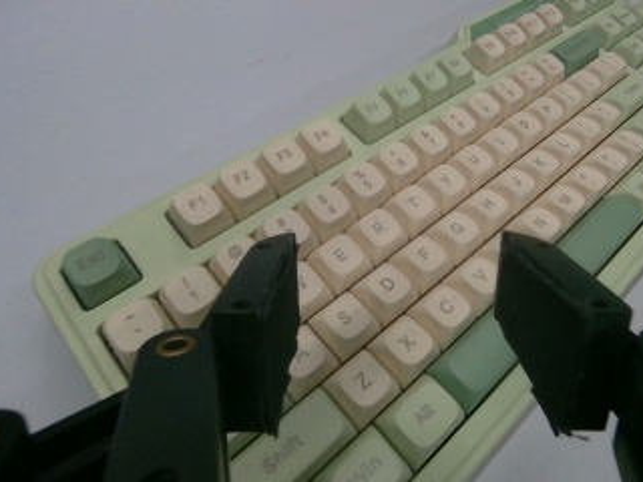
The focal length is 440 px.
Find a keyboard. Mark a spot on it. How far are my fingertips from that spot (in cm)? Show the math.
Where the fingertips would meet: pixel (389, 270), depth ≈ 11.4 cm
Keyboard: pixel (559, 133), depth ≈ 20.4 cm
Forward = object depth - fingertip depth = 20.4 - 11.4 = 9.0 cm
Right of the fingertips ≈ 8.8 cm
Down from the fingertips ≈ -5.8 cm
Straight-line distance = √(forward² + right² + down²) = √(9.0² + 8.8² + (-5.8)²) = 13.9 cm
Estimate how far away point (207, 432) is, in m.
0.053
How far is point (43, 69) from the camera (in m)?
0.251
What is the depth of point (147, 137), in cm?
22.5
